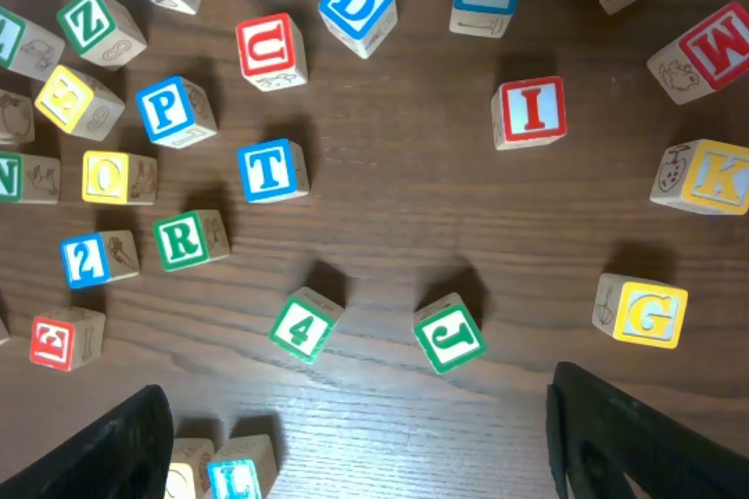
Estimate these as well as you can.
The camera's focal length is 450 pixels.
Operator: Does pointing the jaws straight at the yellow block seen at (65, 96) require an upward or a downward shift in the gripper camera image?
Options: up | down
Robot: up
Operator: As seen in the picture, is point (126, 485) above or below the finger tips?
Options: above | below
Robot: below
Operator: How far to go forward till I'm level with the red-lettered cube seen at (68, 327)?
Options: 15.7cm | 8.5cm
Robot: 15.7cm
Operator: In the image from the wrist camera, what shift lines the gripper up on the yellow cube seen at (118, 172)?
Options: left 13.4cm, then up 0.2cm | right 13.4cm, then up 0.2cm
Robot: left 13.4cm, then up 0.2cm
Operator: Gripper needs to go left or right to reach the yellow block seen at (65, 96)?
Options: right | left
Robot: left
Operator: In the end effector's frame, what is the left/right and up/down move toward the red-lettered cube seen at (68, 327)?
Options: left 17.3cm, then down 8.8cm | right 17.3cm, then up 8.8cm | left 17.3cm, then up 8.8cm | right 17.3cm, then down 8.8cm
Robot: left 17.3cm, then down 8.8cm
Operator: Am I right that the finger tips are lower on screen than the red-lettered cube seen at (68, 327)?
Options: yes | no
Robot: yes
